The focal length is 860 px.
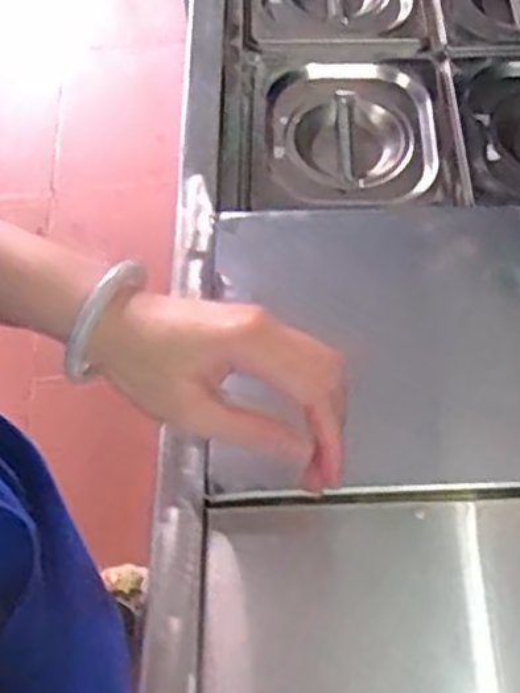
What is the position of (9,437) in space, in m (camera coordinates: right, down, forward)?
(-0.166, 0.060, 0.593)

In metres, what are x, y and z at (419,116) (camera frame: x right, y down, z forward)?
(0.129, -0.186, 0.680)

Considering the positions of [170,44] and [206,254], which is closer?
[206,254]

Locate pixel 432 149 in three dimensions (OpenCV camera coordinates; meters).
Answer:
(0.135, -0.154, 0.658)

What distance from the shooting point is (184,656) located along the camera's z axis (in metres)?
0.46

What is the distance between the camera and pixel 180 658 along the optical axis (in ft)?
1.50

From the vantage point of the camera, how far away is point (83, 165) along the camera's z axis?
5.567 feet

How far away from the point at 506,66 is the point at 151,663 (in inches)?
21.06

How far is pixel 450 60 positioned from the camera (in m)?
0.71

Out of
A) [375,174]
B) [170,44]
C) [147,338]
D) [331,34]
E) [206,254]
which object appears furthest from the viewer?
[170,44]

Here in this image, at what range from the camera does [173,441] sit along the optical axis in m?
0.51

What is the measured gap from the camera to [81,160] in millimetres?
1701

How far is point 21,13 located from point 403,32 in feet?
4.99

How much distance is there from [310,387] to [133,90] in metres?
1.46

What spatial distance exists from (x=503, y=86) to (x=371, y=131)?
125 millimetres

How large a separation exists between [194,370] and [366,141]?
374 millimetres

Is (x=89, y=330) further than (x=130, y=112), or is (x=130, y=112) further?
(x=130, y=112)

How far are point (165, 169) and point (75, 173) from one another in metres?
0.20

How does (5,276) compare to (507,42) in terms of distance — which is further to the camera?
(507,42)

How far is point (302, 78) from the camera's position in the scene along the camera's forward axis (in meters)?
0.70

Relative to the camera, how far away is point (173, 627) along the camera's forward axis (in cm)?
46.3

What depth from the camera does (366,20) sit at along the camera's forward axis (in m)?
0.74

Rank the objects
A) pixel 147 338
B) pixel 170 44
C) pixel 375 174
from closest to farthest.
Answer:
pixel 147 338 → pixel 375 174 → pixel 170 44
